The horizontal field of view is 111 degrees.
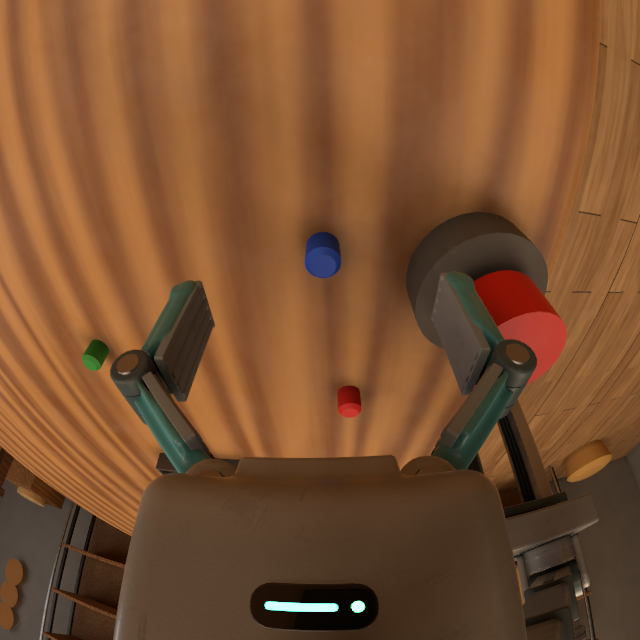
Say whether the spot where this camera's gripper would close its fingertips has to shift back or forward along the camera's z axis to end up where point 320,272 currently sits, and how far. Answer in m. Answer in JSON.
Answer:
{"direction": "forward", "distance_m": 0.043}

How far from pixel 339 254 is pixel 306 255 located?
0.058ft

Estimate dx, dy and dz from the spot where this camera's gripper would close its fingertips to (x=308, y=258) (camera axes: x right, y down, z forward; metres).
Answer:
(-0.007, -0.024, 0.039)

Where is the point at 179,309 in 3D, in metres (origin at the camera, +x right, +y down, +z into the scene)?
(-0.051, -0.004, 0.114)

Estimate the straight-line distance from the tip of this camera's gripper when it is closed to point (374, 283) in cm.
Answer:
8.2

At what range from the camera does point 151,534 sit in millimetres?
44

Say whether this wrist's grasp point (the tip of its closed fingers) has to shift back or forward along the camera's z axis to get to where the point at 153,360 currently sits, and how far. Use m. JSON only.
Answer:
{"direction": "back", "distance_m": 0.034}

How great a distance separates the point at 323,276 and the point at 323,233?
0.026 metres

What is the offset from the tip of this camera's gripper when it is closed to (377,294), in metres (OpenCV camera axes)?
(0.037, -0.008, 0.079)

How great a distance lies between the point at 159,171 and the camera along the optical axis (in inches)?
6.24

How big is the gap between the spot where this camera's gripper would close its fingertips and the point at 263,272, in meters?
0.080

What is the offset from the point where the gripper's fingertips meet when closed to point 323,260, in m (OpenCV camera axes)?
(0.001, -0.022, 0.038)

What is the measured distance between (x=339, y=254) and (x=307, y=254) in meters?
0.017

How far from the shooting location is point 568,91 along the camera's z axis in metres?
0.118

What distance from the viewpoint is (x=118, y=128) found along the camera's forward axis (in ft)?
0.456

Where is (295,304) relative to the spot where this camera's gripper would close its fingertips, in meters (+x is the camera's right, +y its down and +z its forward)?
(-0.017, -0.001, 0.085)

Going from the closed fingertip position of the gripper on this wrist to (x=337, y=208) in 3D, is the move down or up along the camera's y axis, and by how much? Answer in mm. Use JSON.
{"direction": "up", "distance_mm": 53}

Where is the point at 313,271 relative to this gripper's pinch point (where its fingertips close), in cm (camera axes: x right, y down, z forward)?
(-0.4, -1.7, 4.2)

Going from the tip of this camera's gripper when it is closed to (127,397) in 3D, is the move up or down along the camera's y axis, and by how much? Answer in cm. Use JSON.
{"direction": "down", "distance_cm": 3.4}

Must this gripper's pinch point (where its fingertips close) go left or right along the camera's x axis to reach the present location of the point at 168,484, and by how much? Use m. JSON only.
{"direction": "left", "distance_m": 0.029}
